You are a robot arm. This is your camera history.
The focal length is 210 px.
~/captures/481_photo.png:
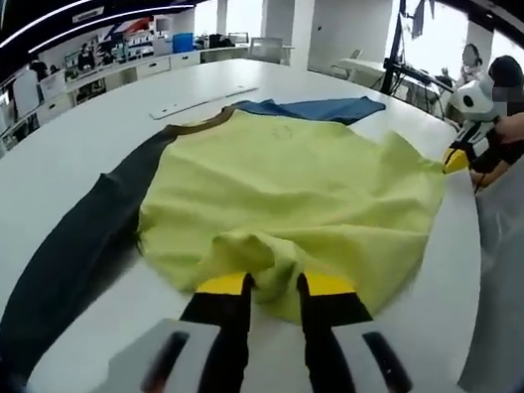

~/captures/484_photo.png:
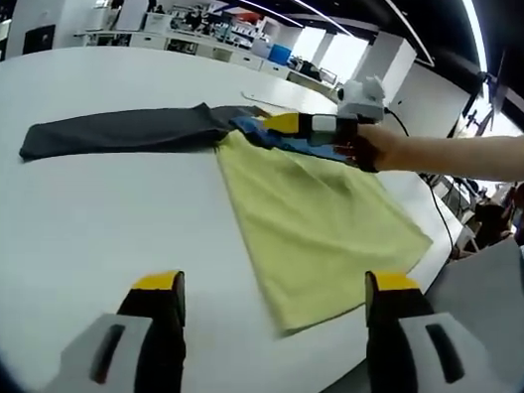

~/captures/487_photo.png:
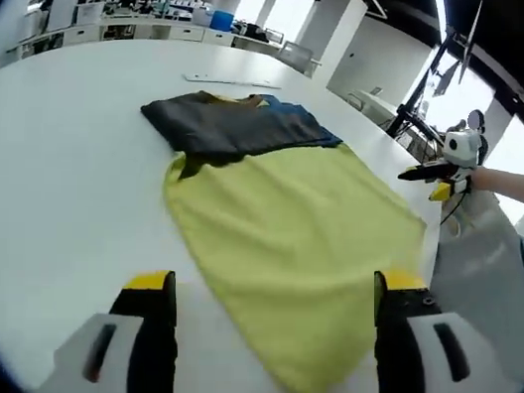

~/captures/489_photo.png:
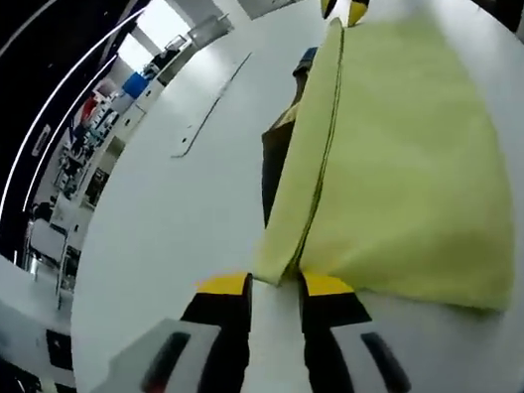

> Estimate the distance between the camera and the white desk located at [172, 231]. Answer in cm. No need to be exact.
about 24cm
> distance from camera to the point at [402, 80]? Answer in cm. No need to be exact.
about 14cm
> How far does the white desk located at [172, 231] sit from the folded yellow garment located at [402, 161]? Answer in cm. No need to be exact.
about 24cm
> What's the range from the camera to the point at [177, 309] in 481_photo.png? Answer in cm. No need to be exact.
about 13cm
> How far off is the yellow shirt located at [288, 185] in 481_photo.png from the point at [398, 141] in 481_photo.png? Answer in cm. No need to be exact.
about 19cm
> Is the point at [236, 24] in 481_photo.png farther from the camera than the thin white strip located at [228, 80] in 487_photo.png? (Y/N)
Y
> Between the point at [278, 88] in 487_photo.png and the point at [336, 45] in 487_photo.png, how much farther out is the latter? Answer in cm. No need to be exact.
about 275cm
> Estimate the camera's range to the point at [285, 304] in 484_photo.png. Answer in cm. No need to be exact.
about 15cm
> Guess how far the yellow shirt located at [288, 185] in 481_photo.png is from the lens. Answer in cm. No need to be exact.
about 21cm
